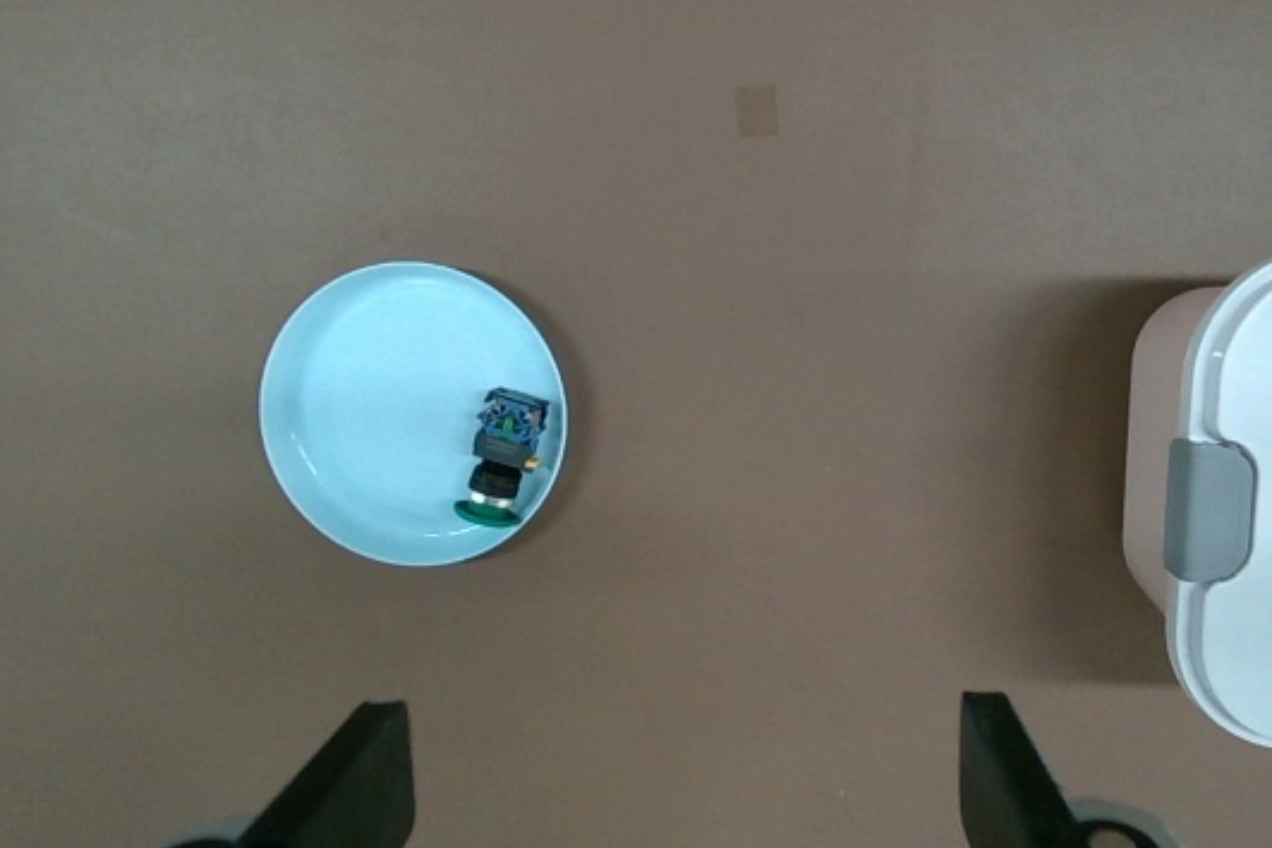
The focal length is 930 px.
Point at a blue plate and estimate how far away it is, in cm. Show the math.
Position in the image: (384, 365)
Opposite edges: (262, 414), (566, 414)
Size in the image = 566 - 262 = 304 px
True size ≈ 18.3 cm
Distance from the camera = focal length × true size / size in the image = 930 × 18.3 / 304 = 56.0 cm
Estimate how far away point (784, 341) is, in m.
0.566
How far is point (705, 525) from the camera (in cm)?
57.9
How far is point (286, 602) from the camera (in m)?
0.588
